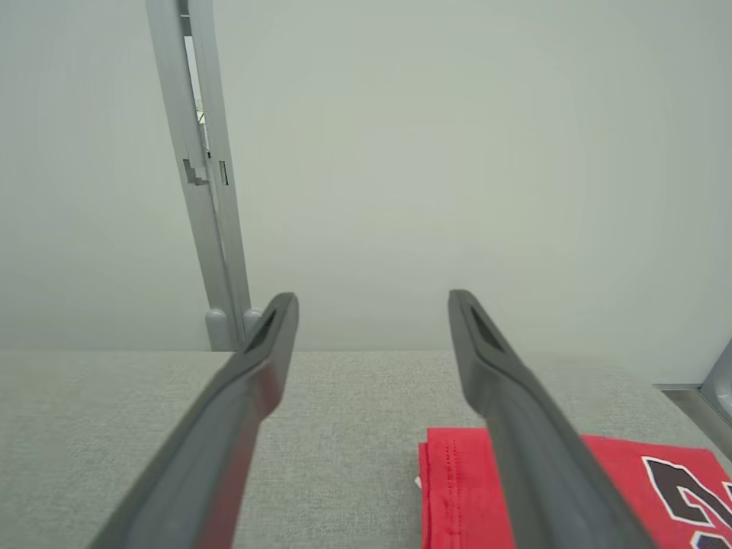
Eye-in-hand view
point [443, 461] or point [113, 330] nearer to camera
point [443, 461]
closest to cam between point [720, 515] and point [161, 221]?
point [720, 515]
From the camera, how far is the garment at [458, 496]? Round it. Say it as you would aloud.
twenty-three centimetres
Please tell me the depth of point [13, 90] as seen from the camera. Round it. Say it as you would aloud.
forty-nine centimetres
